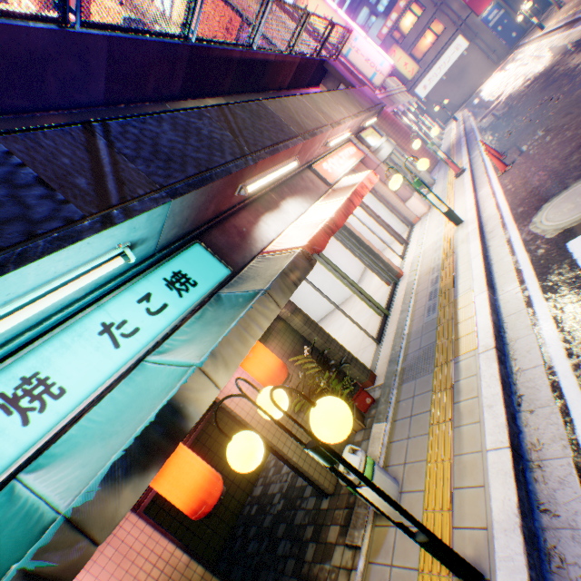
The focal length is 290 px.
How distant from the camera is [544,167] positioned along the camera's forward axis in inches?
261

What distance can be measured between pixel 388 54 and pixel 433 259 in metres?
29.0

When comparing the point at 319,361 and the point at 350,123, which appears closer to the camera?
the point at 319,361

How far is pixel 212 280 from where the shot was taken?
4250 mm

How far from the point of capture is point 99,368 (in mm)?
2936

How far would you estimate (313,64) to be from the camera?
464 inches

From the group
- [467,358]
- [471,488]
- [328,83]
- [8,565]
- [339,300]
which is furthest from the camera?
[328,83]

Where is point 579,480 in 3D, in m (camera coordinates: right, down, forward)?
(2.34, 1.54, 2.35)

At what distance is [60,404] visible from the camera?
263 centimetres

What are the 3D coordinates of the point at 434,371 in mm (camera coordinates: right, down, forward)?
(2159, 1219, 4359)

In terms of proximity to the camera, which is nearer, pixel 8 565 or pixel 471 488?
pixel 8 565

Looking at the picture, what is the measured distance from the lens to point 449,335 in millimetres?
4699

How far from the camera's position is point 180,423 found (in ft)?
8.02

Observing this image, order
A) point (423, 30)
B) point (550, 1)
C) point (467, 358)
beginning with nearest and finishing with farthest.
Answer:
point (467, 358) < point (550, 1) < point (423, 30)

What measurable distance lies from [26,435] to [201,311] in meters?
1.99

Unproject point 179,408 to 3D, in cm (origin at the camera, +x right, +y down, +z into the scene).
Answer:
(-95, 101, 249)

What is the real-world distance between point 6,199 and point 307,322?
420cm

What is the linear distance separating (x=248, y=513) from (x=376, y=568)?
390 cm

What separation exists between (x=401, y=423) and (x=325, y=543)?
183 cm

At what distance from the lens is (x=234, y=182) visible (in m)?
4.50

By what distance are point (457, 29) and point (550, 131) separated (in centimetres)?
3468

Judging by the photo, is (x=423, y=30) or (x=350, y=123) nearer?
(x=350, y=123)

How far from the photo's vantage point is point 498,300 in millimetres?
4641
